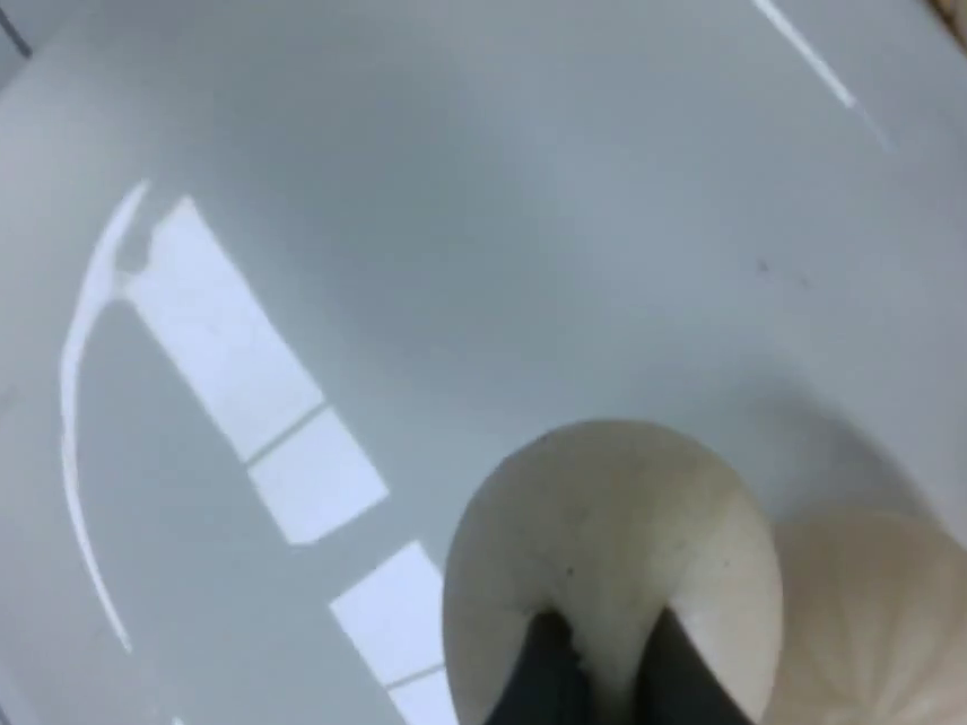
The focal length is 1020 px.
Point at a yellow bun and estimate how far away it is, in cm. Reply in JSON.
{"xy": [611, 526], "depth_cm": 11.7}
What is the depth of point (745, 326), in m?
0.190
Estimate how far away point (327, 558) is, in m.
0.225
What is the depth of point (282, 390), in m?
0.223
